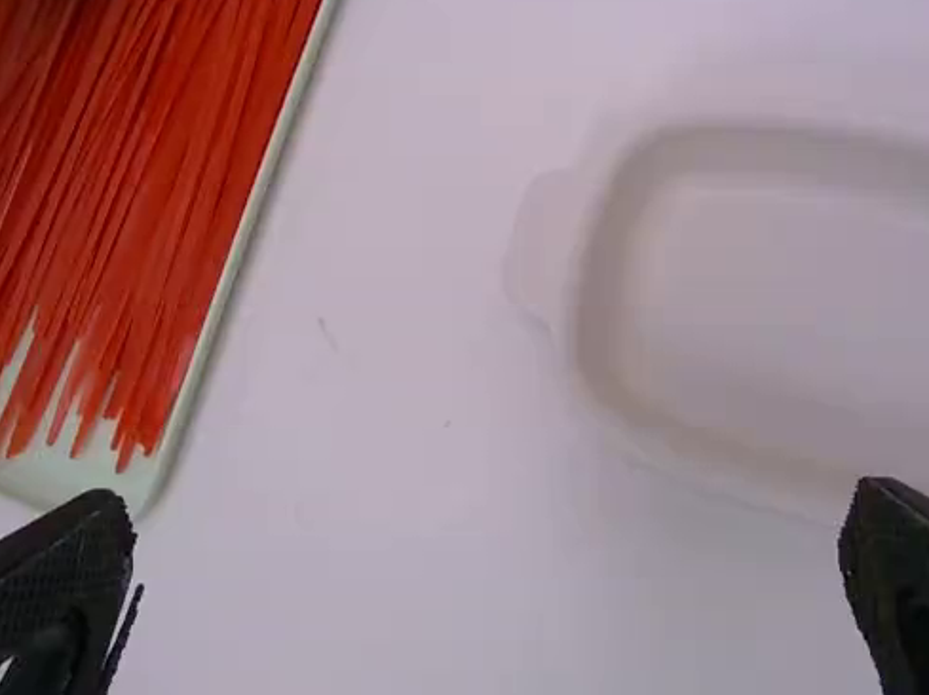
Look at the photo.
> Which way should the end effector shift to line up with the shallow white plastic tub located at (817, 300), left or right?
right
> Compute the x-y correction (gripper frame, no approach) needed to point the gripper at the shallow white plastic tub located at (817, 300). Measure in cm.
13.3 centimeters to the right, 7.5 centimeters down
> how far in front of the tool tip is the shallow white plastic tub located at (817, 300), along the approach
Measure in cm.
19.2 centimeters
